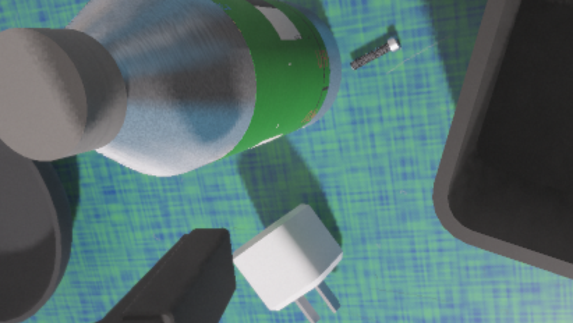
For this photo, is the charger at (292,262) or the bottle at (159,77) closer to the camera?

Between the bottle at (159,77) and the charger at (292,262), the nearer to the camera turns out to be the bottle.

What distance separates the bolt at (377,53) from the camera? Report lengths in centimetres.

By my estimate, the bolt at (377,53) is 23.7 centimetres from the camera.

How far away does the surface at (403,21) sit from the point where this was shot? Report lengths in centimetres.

Relative to the camera, the surface at (403,21) sits at a depth of 23.4 centimetres.

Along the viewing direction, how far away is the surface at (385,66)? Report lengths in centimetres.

The range from the camera to the surface at (385,66) is 24.1 centimetres.

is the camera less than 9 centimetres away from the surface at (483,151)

Nope.

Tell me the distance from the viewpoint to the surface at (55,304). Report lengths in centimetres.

The camera sees the surface at (55,304) at a depth of 35.2 centimetres.

